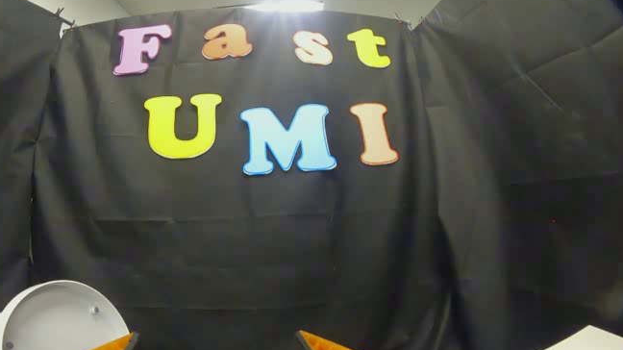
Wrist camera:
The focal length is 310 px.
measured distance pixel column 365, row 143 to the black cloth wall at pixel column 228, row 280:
0.83 m.
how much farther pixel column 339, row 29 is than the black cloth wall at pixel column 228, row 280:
0.40 m.
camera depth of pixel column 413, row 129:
1.33 m.
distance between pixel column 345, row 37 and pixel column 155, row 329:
1.78 m.
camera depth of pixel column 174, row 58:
1.29 m.
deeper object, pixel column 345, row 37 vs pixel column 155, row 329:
Pixel column 345, row 37.
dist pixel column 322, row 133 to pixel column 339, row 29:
0.72 m.
